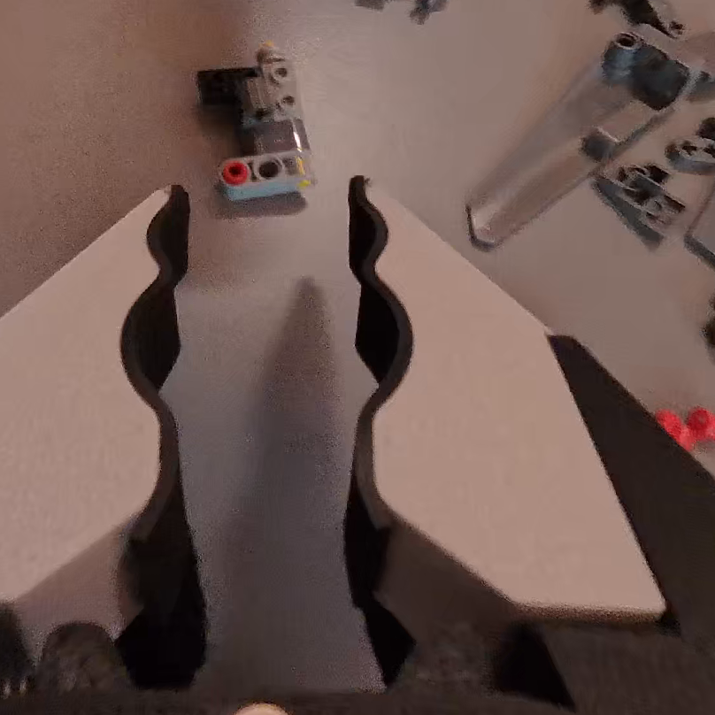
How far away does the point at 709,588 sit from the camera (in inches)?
2.85

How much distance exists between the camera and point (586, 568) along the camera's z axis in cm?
7.3

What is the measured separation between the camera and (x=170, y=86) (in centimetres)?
16.8

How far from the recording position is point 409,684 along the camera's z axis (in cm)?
6.2

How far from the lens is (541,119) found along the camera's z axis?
0.201 meters

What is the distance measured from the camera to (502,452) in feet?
0.268

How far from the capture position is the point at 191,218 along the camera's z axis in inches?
6.41

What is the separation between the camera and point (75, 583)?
2.59 inches

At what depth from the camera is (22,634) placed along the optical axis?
64mm
